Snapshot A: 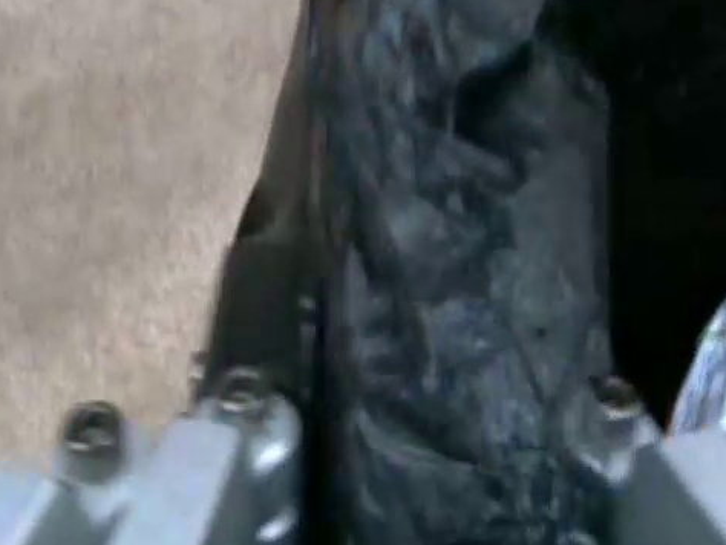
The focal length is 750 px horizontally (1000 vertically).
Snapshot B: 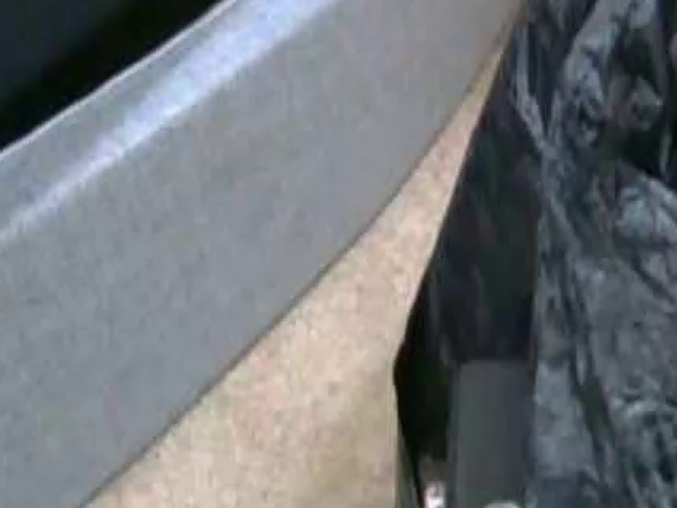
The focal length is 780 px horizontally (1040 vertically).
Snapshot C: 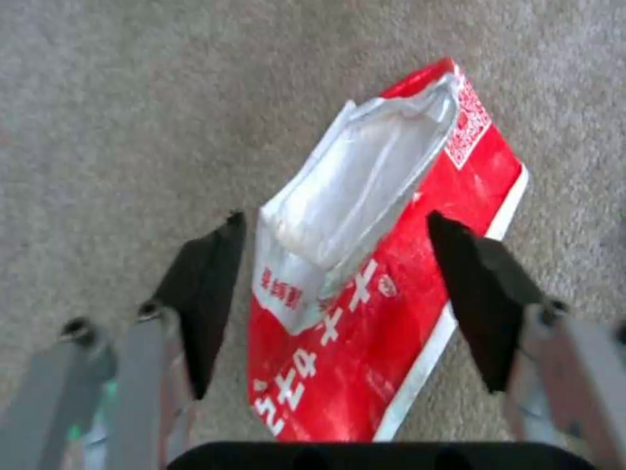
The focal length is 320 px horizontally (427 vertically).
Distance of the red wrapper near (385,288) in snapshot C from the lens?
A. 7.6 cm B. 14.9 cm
B. 14.9 cm
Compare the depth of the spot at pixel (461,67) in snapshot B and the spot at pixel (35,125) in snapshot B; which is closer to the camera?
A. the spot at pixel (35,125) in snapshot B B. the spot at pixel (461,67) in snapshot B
A. the spot at pixel (35,125) in snapshot B
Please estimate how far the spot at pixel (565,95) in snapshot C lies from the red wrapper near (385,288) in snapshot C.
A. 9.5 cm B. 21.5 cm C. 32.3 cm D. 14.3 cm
D. 14.3 cm
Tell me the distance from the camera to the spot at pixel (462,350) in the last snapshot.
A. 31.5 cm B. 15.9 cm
B. 15.9 cm
